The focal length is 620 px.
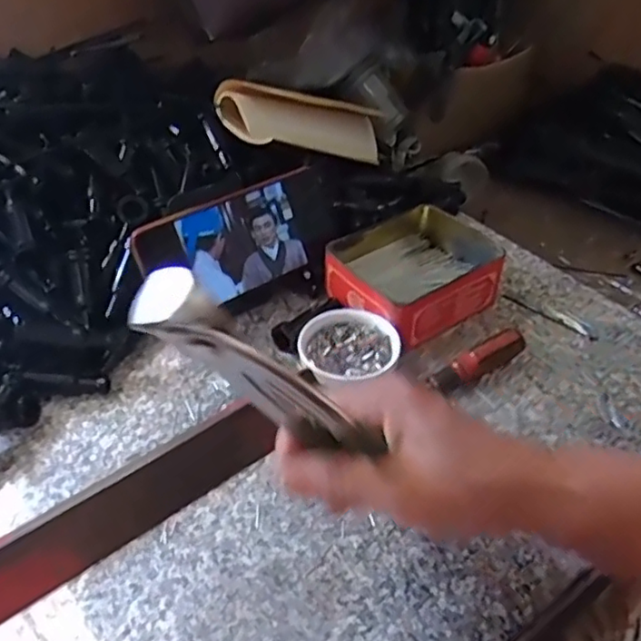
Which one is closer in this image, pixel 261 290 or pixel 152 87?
pixel 261 290

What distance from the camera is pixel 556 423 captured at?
43.0 cm

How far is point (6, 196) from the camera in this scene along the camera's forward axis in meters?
0.490

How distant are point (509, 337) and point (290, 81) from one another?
1.311 feet

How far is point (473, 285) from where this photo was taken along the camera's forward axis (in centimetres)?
49.5

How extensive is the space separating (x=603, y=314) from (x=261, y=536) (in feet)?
1.117

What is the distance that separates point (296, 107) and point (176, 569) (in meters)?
0.441

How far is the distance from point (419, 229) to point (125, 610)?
39.5 cm

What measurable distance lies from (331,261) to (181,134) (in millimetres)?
196

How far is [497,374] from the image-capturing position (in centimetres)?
46.4

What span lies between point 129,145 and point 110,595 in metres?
0.372

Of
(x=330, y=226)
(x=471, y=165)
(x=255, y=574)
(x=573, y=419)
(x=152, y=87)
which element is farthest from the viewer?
(x=471, y=165)

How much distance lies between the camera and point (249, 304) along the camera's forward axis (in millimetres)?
522

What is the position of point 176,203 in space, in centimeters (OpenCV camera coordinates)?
(-11.2, -9.1, 48.3)

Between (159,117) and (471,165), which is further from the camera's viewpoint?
(471,165)

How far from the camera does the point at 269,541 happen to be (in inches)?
14.23

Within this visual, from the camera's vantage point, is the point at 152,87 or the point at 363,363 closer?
the point at 363,363

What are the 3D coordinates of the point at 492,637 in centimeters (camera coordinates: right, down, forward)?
(8.9, 16.5, 32.1)

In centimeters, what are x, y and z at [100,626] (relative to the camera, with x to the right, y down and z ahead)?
(-11.6, 16.1, 32.5)

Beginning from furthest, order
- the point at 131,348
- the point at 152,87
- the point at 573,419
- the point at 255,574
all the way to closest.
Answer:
the point at 152,87
the point at 131,348
the point at 573,419
the point at 255,574

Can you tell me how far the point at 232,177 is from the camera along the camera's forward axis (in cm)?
53.7

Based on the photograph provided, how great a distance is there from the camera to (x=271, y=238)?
50.4 centimetres

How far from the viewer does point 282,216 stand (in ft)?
1.661
